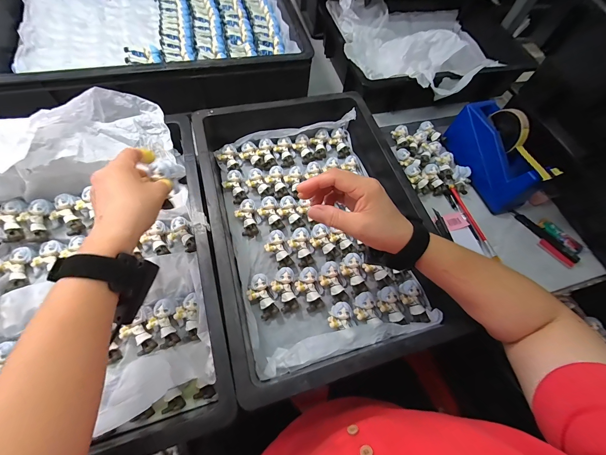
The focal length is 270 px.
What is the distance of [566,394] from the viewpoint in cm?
24.3

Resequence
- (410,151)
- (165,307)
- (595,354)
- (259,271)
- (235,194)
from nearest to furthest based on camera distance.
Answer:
(595,354)
(165,307)
(259,271)
(235,194)
(410,151)

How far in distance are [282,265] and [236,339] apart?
5.83 inches

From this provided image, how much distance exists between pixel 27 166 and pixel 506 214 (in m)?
0.77

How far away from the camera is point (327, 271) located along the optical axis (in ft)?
1.38

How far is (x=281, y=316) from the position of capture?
1.325ft

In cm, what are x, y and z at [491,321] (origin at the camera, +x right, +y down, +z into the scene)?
(21.2, 10.6, 30.5)

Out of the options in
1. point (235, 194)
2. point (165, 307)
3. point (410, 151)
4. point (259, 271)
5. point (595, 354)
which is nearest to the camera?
point (595, 354)

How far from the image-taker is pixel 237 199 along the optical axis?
1.577 feet

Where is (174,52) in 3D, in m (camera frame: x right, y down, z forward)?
(-0.259, -0.354, 0.548)

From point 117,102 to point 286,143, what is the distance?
0.29 metres

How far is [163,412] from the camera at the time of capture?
33.1cm

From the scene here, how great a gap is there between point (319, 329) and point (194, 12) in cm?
71.5

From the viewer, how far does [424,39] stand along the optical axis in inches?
22.82

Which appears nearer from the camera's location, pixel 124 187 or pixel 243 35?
pixel 124 187

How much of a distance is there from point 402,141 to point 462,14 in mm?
435

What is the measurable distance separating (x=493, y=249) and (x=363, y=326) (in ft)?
0.90

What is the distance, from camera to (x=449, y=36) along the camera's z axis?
54.5cm

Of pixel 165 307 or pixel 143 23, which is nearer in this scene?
pixel 165 307

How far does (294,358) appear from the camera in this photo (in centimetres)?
34.9

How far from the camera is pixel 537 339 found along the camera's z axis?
0.28m

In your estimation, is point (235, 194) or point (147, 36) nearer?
point (235, 194)

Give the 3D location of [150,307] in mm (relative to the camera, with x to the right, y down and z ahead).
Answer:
(-215, 112, 382)
